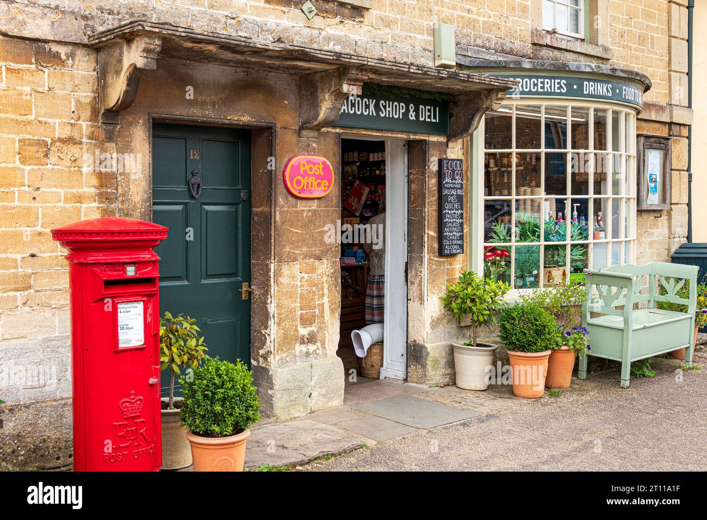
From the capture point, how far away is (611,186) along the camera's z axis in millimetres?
8664

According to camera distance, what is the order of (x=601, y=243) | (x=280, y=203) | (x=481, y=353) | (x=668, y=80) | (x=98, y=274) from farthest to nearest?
(x=668, y=80)
(x=601, y=243)
(x=481, y=353)
(x=280, y=203)
(x=98, y=274)

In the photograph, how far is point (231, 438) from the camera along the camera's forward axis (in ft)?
14.5

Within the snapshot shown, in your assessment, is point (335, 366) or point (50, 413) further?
point (335, 366)

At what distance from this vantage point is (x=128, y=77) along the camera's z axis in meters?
4.78

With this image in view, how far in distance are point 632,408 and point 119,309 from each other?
4807 mm

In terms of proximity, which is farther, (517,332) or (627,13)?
(627,13)

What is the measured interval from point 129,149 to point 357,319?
4.80 metres

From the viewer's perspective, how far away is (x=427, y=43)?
7.24 meters

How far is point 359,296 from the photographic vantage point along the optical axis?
31.0ft

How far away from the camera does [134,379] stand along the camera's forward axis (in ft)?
13.4

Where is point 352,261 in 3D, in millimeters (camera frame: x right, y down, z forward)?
(-17, 24, 9258)

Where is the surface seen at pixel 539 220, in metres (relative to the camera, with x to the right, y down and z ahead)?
(2.06, -0.44, 7.98)

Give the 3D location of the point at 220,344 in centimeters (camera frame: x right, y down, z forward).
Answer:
(-112, 72, 610)

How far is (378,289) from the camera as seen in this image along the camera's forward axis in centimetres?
795

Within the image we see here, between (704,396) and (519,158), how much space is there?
304 cm

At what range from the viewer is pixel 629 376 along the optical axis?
24.5ft

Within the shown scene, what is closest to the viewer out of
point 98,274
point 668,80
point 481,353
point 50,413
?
point 98,274

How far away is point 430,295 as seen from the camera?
291 inches

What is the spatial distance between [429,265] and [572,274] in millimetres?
1619

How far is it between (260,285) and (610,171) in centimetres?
474

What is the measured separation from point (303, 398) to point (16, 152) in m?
3.02

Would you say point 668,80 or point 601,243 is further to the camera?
point 668,80
